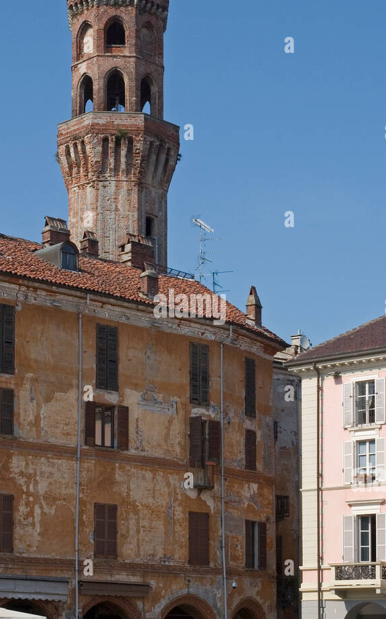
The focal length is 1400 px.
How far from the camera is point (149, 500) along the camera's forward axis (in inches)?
1982

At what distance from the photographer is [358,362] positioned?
48798mm

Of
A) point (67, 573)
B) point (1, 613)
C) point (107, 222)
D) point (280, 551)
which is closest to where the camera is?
point (1, 613)

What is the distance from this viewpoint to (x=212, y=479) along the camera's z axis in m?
52.8

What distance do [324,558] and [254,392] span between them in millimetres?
10041

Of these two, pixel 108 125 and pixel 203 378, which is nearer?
pixel 203 378

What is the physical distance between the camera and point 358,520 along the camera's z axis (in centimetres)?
4756

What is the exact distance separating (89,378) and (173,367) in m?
4.38

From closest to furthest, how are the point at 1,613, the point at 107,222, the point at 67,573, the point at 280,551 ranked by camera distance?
the point at 1,613 < the point at 67,573 < the point at 280,551 < the point at 107,222

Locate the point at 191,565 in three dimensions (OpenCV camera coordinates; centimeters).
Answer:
(-4, 944, 5135)

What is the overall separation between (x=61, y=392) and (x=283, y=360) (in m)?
18.7

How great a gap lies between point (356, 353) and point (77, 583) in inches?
489

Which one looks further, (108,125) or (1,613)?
(108,125)

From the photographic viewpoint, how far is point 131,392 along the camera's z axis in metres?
50.8

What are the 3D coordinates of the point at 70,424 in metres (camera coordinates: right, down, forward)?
(-4.26, 3.98, 48.39)

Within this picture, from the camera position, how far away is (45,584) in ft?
151

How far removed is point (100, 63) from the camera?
78.5m

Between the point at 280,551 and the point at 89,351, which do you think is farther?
the point at 280,551

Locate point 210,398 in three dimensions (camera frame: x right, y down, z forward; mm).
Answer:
(683, 3416, 53755)

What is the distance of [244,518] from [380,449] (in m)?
8.61

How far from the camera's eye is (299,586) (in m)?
60.8

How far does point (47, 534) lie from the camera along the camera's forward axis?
4681 centimetres

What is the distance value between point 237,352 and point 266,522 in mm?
6853
